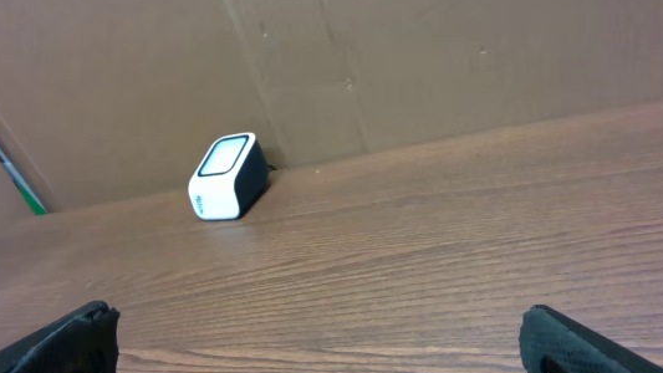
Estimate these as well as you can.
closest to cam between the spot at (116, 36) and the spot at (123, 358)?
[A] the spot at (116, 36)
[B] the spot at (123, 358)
[B]
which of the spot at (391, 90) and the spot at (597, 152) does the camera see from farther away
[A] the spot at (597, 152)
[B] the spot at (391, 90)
[B]
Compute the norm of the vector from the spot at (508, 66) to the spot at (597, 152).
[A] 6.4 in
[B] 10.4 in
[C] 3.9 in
[A]
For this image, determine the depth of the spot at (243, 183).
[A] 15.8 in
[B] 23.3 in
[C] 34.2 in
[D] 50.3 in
[B]
